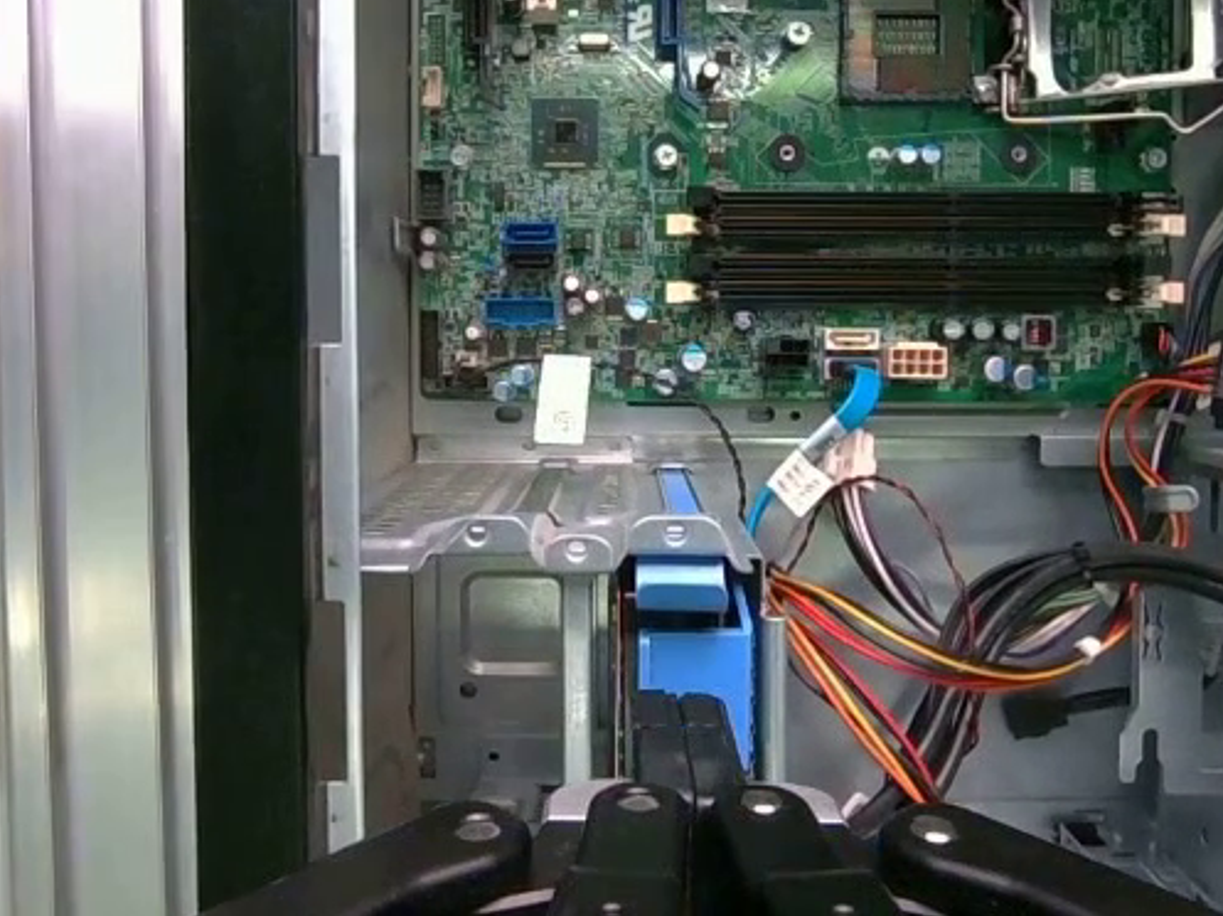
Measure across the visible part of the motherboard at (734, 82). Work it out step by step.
Real span ≈ 22.0 cm
Edges: (417, 82), (1118, 82)
Apparent span = 1118 − 417 = 701 px
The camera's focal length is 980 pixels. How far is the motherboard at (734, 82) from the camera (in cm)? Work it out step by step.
Depth = focal length × real span ÷ apparent span = 980 × 22.0 ÷ 701 = 30.8 cm
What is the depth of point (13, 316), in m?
0.338
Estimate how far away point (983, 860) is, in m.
0.100
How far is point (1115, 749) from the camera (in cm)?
33.4
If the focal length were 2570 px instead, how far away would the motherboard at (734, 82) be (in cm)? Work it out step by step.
Depth = focal length × real span ÷ apparent span = 2570 × 22.0 ÷ 701 = 80.7 cm
